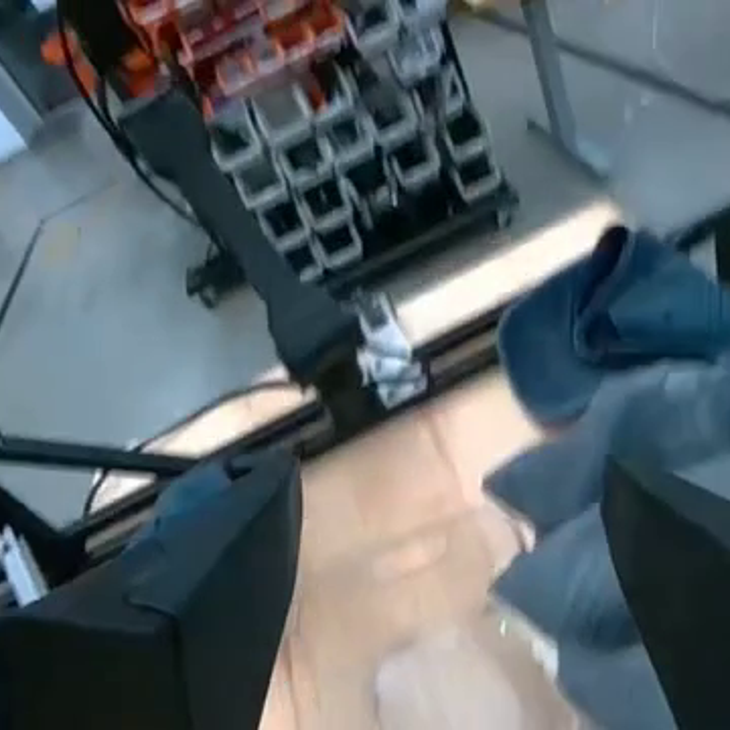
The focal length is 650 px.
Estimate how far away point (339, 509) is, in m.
0.66
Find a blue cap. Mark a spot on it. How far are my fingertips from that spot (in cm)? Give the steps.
Where the fingertips would meet: pixel (447, 479), depth ≈ 10.9 cm
Blue cap: pixel (623, 315), depth ≈ 62.2 cm
Forward = object depth − fingertip depth = 62.2 − 10.9 = 51.3 cm
Right of the fingertips ≈ 21.8 cm
Down from the fingertips ≈ -7.0 cm
Distance = √(forward² + right² + down²) = √(51.3² + 21.8² + (-7.0)²) = 56.2 cm
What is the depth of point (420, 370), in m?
0.72
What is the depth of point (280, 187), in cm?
217.6
